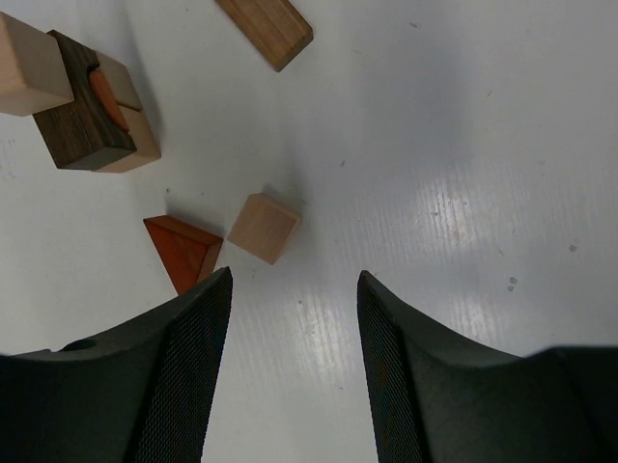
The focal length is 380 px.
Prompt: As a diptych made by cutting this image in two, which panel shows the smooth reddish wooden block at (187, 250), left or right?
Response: Left

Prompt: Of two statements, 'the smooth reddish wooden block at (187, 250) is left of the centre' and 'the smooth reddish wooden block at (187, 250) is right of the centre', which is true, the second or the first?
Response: The first

